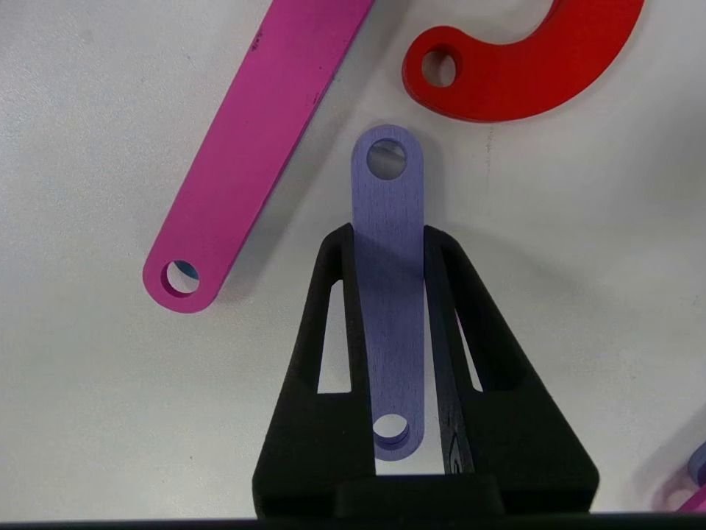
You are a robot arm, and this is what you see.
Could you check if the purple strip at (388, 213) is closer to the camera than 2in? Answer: No.
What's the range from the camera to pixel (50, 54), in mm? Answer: 119
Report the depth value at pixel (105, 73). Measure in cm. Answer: 12
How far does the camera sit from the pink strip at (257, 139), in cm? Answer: 12
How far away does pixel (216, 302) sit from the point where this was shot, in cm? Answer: 13
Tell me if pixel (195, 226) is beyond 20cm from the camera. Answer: No.
